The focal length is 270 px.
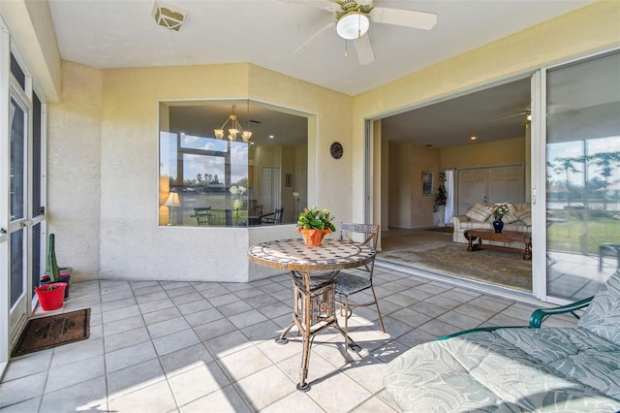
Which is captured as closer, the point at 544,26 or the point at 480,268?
the point at 544,26

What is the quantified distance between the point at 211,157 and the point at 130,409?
10.2 feet

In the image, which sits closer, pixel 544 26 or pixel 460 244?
pixel 544 26

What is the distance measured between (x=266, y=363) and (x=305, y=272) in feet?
2.28

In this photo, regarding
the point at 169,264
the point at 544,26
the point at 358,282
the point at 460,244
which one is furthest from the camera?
the point at 460,244

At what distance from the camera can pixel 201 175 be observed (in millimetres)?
3963

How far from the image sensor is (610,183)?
97.3 inches

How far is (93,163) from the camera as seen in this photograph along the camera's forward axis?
12.0 ft

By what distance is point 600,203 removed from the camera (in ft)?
8.33

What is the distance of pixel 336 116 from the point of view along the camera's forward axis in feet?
15.5

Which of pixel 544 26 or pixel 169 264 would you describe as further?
pixel 169 264

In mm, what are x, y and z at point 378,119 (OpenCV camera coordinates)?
(1307, -1659, 5180)

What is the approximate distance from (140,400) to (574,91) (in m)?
4.39

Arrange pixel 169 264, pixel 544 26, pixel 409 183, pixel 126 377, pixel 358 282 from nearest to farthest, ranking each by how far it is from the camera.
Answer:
pixel 126 377, pixel 358 282, pixel 544 26, pixel 169 264, pixel 409 183

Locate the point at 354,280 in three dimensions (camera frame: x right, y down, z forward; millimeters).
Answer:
(377, 634, 2316)

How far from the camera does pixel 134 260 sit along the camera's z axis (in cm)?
374

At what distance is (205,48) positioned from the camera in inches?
132

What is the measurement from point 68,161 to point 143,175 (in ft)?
2.93

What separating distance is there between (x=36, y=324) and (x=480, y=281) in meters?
4.80

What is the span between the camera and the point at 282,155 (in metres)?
4.70

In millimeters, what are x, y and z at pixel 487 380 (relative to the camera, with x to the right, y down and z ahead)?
(706, 691, 1075)

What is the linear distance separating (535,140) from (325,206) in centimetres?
283

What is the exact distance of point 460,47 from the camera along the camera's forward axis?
10.8ft
